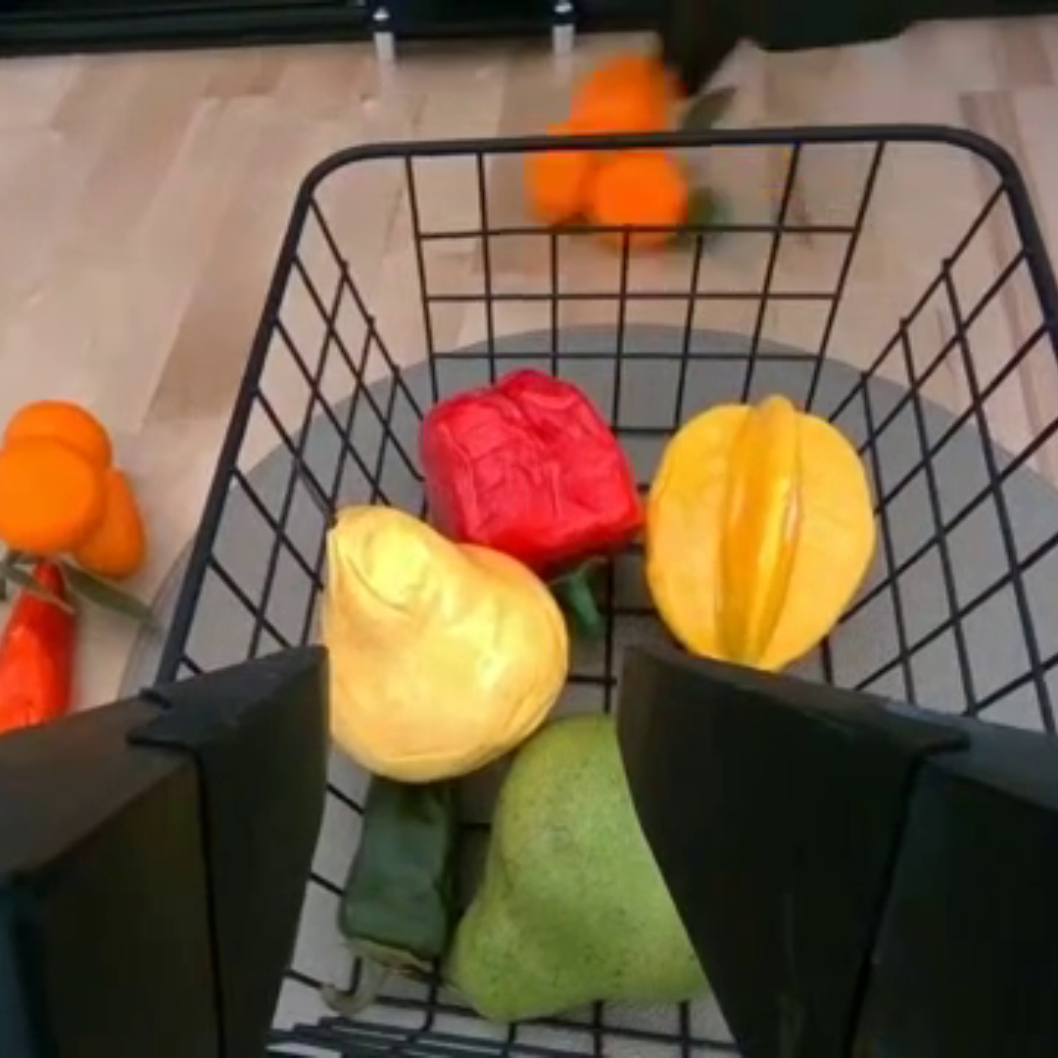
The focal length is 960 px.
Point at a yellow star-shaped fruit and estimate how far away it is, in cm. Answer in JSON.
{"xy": [756, 530], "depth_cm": 30.2}
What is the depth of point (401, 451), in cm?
40.4
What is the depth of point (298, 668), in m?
0.093
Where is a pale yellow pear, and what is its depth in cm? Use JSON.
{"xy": [442, 639], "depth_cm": 24.5}
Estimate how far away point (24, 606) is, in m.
0.368
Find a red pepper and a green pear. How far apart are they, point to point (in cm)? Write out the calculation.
Red pepper: at (536, 465), depth ~ 31.5 cm
Green pear: at (574, 865), depth ~ 22.5 cm
Gap in the image plane ~ 10.2 cm
Depth gap = 31.5 - 22.5 = 9.0 cm
Distance = sqrt(gap in the image plane**2 + depth gap**2) = sqrt(10.2**2 + 9.0**2) = 13.6 cm
